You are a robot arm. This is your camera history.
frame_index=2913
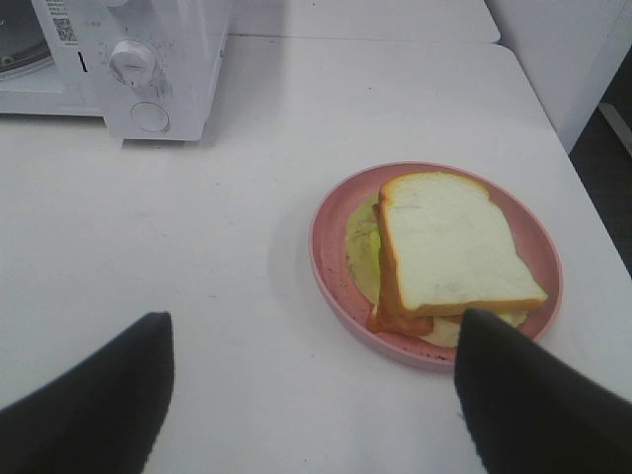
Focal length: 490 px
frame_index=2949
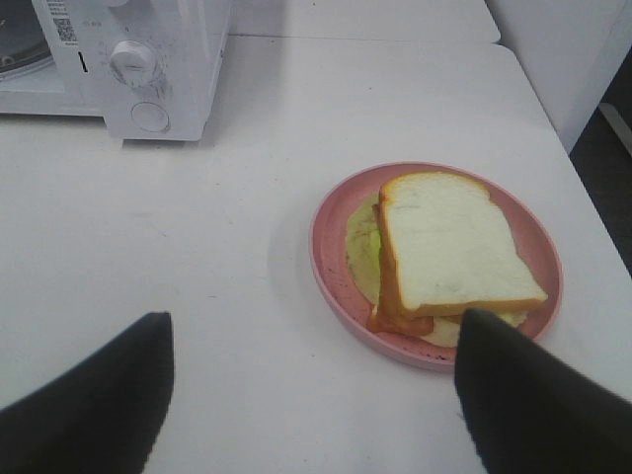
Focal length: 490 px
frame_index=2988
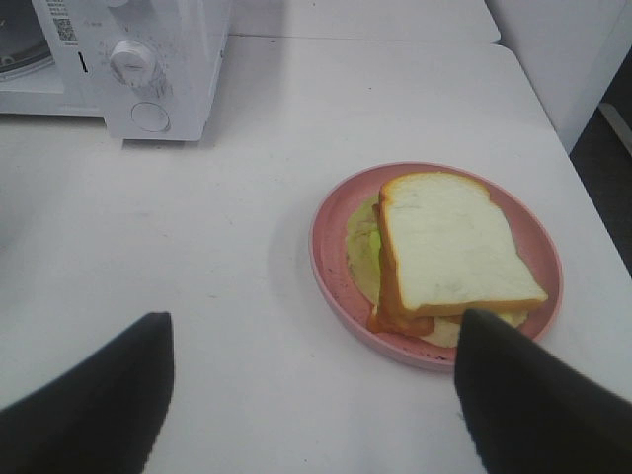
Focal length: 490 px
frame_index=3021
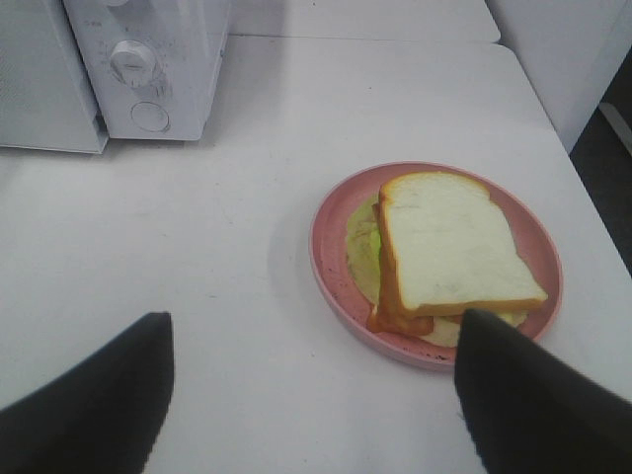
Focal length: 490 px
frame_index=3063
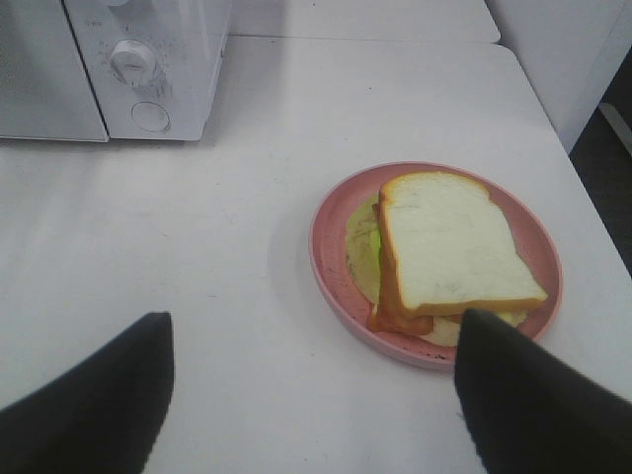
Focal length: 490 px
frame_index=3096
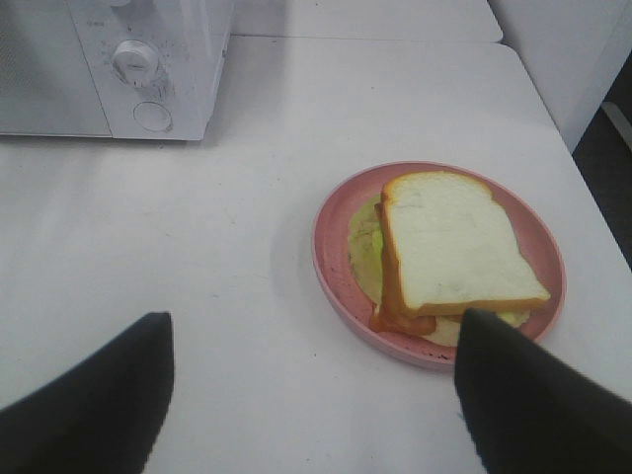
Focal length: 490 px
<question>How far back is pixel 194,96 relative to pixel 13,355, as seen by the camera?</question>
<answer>Approx. 104 millimeters.</answer>
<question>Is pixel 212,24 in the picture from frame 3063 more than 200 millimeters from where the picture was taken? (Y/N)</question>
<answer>Y.</answer>
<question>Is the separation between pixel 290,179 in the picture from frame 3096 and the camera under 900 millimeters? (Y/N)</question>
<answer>Y.</answer>
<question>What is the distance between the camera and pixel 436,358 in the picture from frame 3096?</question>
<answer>Approx. 356 millimeters.</answer>
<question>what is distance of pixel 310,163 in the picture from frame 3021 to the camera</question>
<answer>Approx. 522 millimeters.</answer>
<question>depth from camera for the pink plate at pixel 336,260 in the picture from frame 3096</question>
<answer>Approx. 424 millimeters.</answer>
